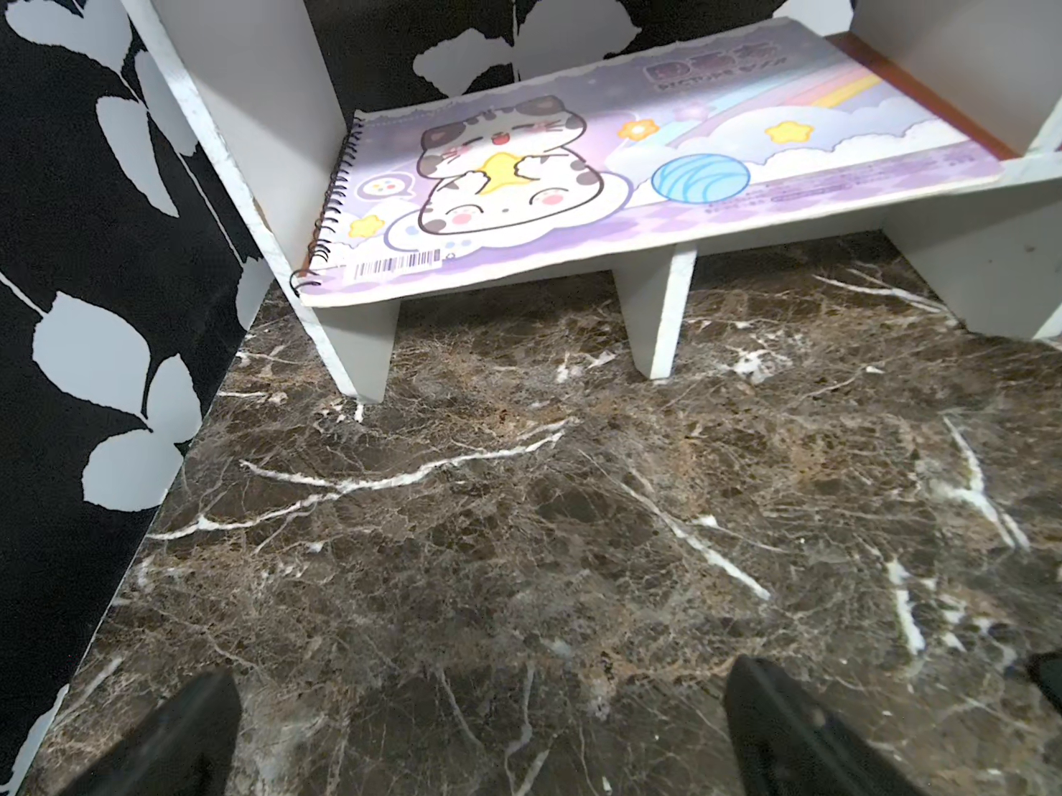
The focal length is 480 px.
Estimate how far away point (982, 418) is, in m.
0.254
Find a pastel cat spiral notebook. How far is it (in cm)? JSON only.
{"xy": [740, 130], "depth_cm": 22.6}
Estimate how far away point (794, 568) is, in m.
0.231
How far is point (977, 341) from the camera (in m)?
0.282
